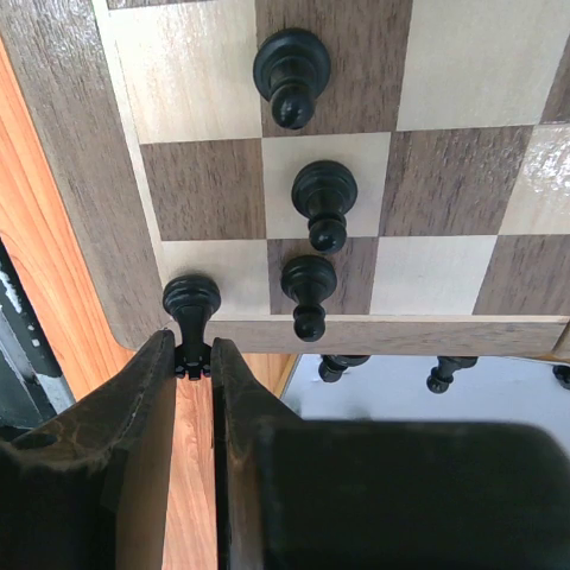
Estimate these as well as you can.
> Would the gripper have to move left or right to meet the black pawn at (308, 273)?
Right
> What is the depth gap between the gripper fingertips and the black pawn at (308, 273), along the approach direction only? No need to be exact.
1 centimeter
